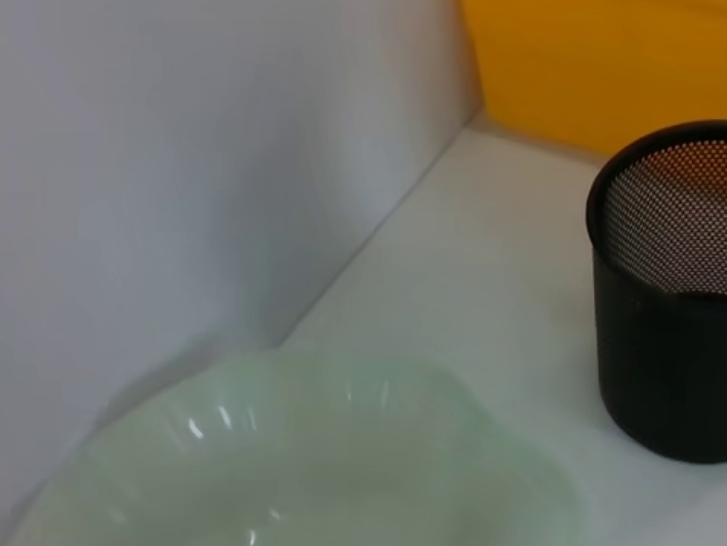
Input: Report the depth value at the surface at [593, 204].
Output: The range from the camera to the surface at [593, 204] is 31.7 centimetres.
Input: Report the depth value at the surface at [512, 100].
Output: The range from the camera to the surface at [512, 100] is 47.9 centimetres.
Input: Report the depth value at the surface at [213, 341].
Output: The range from the camera to the surface at [213, 341] is 39.8 centimetres.
Input: Report the depth value at the surface at [268, 500].
Output: The range from the camera to the surface at [268, 500] is 37.8 centimetres.
